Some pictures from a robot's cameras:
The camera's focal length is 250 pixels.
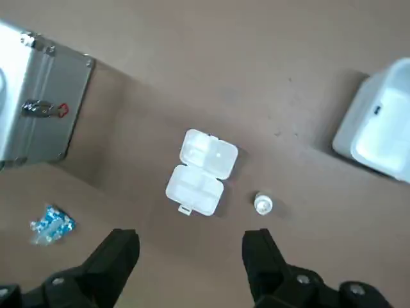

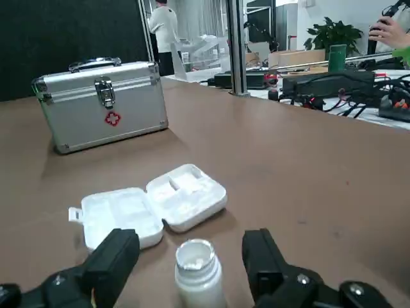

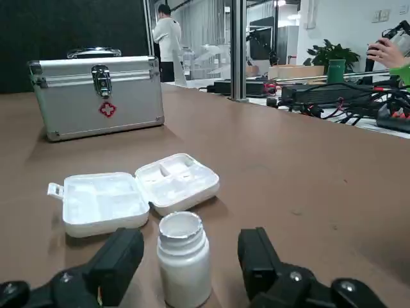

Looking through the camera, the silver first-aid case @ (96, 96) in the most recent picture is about 510 mm away.
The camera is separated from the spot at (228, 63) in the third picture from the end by 485 mm.
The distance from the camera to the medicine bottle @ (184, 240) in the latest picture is 139 mm.
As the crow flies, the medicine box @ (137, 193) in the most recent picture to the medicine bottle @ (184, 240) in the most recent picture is 144 mm.
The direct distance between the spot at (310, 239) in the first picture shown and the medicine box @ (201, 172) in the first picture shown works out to 254 mm.
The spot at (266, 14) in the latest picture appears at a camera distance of 5806 mm.
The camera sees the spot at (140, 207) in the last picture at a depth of 243 mm.
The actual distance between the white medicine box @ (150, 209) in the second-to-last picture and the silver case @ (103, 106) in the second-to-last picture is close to 328 mm.
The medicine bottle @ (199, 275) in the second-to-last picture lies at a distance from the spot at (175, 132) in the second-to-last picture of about 453 mm.
